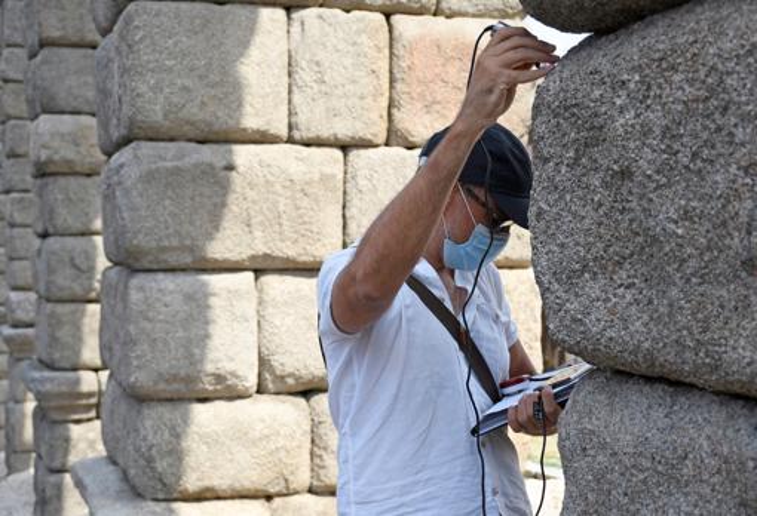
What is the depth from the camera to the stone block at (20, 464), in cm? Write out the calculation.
Edge pixels: (3, 461), (33, 461)
Actual size across the line of sight ≈ 32.4 cm
Apparent size = 33 - 3 = 30 px
Focal length ≈ 1270 px
Distance = focal length × actual size / apparent size = 1270 × 32.4 / 30 = 1371.6 cm
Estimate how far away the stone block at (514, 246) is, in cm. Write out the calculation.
Edge pixels: (513, 225), (513, 268)
Actual size across the line of sight ≈ 19.4 cm
Apparent size = 268 - 225 = 43 px
Distance = focal length × actual size / apparent size = 1270 × 19.4 / 43 = 573.0 cm
